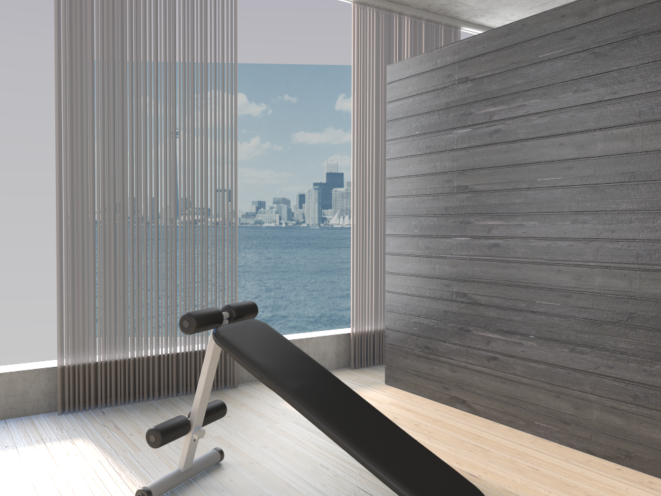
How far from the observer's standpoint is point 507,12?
483cm

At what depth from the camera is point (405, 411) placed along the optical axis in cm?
355

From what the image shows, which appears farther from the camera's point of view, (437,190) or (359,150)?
(359,150)

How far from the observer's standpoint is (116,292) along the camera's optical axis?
364 centimetres

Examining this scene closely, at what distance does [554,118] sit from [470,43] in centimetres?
75

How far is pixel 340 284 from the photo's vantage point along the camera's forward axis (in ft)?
110

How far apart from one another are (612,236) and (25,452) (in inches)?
114

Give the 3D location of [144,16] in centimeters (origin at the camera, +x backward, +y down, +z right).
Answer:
(-365, -139, -111)

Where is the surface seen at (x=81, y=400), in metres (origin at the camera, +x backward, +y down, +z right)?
(-3.51, 0.87, -1.43)

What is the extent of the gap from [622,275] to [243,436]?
1970 millimetres

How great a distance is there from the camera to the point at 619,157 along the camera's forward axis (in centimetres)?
274

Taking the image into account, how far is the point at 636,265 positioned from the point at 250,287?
31.1 metres

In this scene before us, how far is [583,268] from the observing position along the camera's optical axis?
9.50 ft

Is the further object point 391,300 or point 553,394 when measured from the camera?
point 391,300

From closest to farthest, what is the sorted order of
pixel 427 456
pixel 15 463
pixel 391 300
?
pixel 427 456 → pixel 15 463 → pixel 391 300

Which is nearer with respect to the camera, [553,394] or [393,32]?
[553,394]

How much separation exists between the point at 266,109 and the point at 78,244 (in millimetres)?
30373

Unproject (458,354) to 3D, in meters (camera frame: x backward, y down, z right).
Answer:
(-3.58, 0.62, 0.75)

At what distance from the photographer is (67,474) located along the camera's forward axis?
2627 mm

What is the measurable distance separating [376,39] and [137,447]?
329cm

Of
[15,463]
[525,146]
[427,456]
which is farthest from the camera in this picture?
[525,146]

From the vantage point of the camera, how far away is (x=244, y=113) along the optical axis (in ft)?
108

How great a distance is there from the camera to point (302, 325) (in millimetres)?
33449
